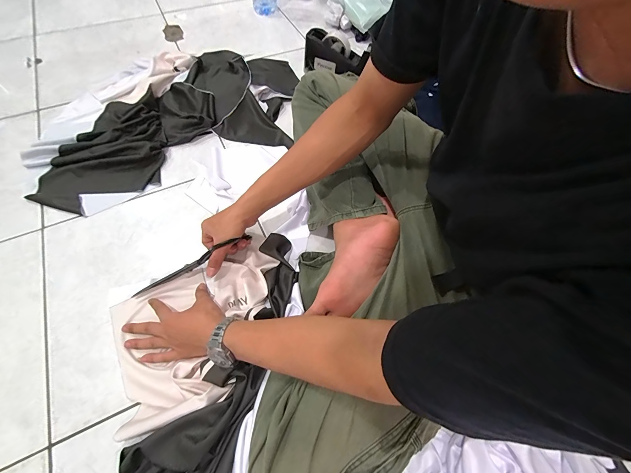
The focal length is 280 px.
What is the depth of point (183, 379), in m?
0.441
